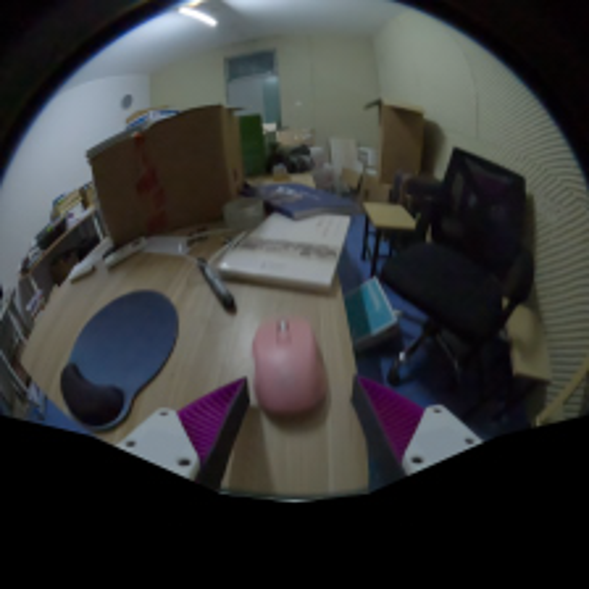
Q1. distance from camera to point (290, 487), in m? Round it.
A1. 0.13 metres

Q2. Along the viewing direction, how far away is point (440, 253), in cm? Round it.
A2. 89 centimetres

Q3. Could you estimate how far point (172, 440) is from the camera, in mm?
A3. 72 millimetres

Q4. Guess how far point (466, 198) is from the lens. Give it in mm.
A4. 781 millimetres

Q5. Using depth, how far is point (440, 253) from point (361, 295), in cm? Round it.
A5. 50 centimetres

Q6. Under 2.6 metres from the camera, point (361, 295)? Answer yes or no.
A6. yes

